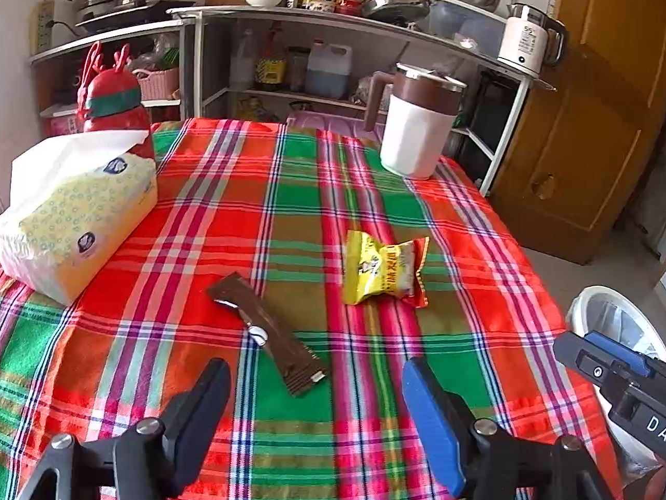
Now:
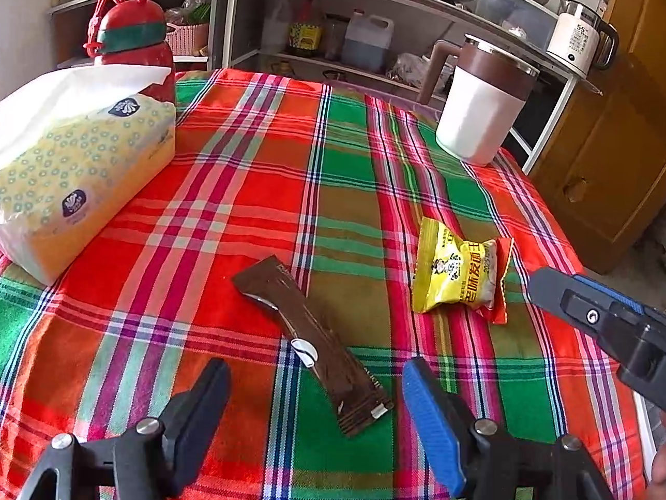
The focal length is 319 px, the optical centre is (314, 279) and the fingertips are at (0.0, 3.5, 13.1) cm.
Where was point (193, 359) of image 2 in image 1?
[180, 347]
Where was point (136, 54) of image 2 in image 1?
[119, 118]
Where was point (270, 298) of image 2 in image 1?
[234, 302]
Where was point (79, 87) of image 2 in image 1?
[78, 151]
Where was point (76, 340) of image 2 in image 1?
[94, 343]
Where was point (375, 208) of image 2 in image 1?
[318, 229]
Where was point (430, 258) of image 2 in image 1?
[357, 261]
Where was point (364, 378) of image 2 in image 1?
[306, 353]
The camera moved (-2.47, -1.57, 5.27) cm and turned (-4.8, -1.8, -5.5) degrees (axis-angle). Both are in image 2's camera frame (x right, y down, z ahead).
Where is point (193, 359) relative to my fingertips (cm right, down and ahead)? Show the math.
Match in image 1: (180, 347)
Lens distortion: small
Corrected for the turn = (180, 347) rotated by (4.8, 1.8, 5.5) degrees = (189, 307)
Shift in y = 307 − 359 = -52 px
Pixels from centre = 307 − 279 = 28 px
Depth = (focal length × move down − pixels from centre × move ahead) ÷ shift = (319 × (-1.57) − 28 × 5.27) ÷ (-52) = (-500.83 − 147.56) ÷ (-52) = -648.39 ÷ (-52) = 12.5 cm
Right of the camera ≈ -5.1 cm
Down from the camera ≈ 3.4 cm
Offset = (right, down, depth) − fingertips = (-5.1, 3.4, 12.5) − (0.0, 3.5, 13.1) = (-5.1, -0.1, -0.6) cm
Between the fingers? no
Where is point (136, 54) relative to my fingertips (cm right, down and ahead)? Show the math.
Match in image 1: (119, 118)
Lens distortion: too large to triangulate
Depth ≈ 17.3 cm
Right of the camera ≈ -13.9 cm
Down from the camera ≈ -17.5 cm
Offset = (right, down, depth) − fingertips = (-13.9, -17.5, 17.3) − (0.0, 3.5, 13.1) = (-13.9, -21.0, 4.2) cm
Between the fingers? no
